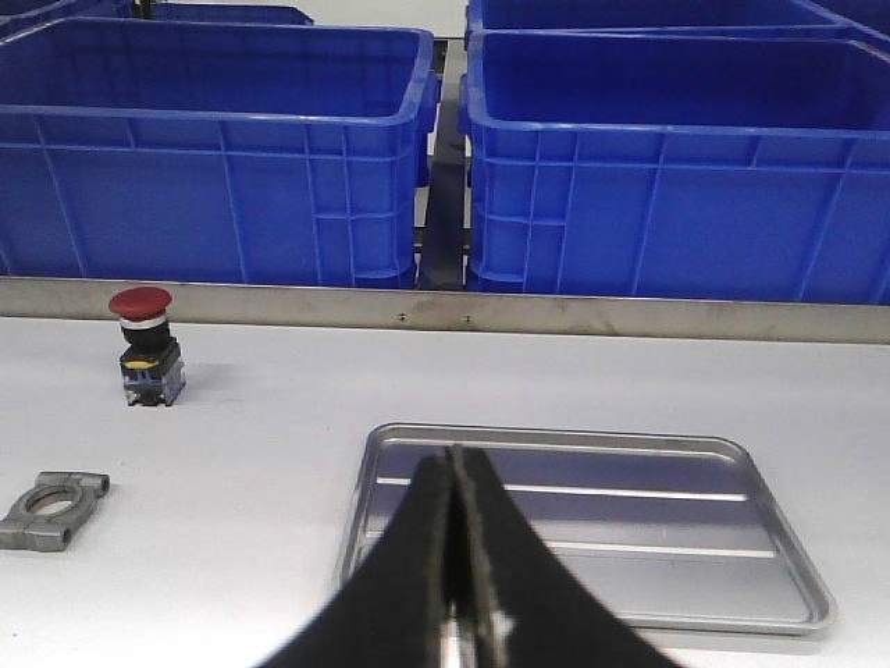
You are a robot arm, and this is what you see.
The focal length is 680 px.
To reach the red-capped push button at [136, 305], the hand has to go left.
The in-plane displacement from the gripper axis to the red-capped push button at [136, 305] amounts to 20.5 cm to the left and 8.0 cm down.
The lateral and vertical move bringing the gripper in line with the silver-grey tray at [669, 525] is 12.2 cm to the right and 17.0 cm down.
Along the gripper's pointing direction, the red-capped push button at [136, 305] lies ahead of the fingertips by 32.8 cm.
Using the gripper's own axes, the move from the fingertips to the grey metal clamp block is 21.7 cm to the left, 15.4 cm down and 19.3 cm forward.
